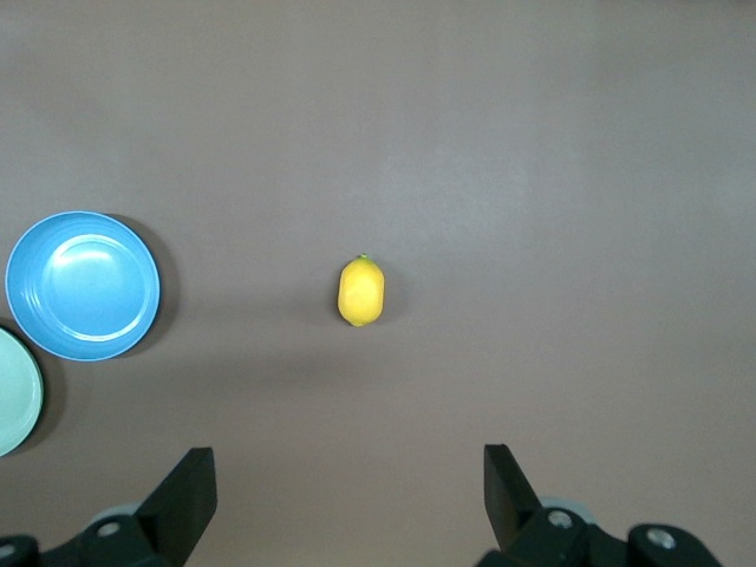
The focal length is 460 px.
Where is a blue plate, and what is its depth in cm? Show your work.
Position in the image: (83, 282)
Endpoints: (82, 212), (82, 360)
Apparent size = 360 - 212 = 148 px
True size ≈ 19.7 cm
Depth = focal length * true size / apparent size = 460 * 19.7 / 148 = 61.2 cm
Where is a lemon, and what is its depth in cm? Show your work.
Position in the image: (360, 286)
Endpoints: (360, 255), (360, 325)
Apparent size = 325 - 255 = 70 px
True size ≈ 9.0 cm
Depth = focal length * true size / apparent size = 460 * 9.0 / 70 = 59.1 cm
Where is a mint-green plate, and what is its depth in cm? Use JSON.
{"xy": [19, 371], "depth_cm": 61.0}
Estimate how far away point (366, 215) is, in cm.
61.7
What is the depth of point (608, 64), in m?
0.603
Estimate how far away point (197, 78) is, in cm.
59.5
